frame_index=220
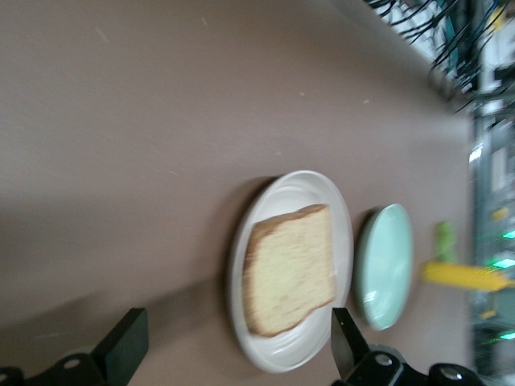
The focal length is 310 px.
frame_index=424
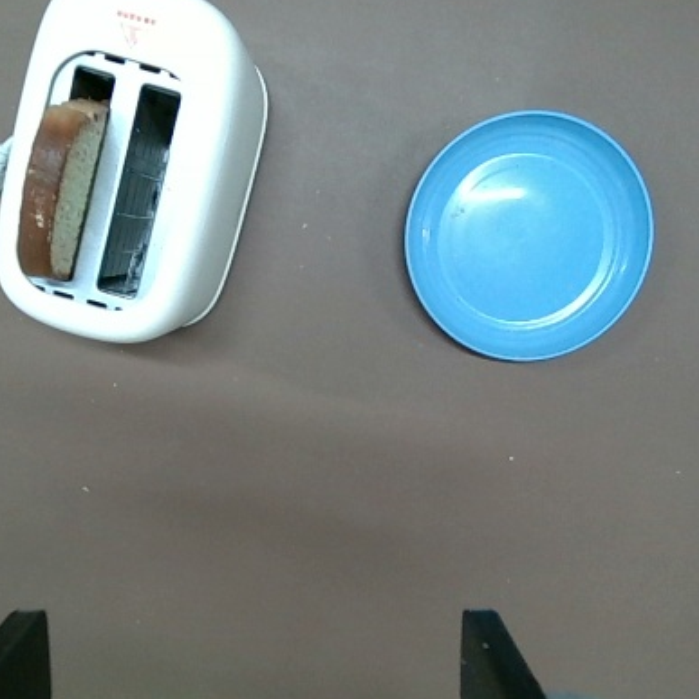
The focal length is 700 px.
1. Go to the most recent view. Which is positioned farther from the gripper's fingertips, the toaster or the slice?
The toaster.
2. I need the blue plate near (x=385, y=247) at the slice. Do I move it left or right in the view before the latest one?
Left.
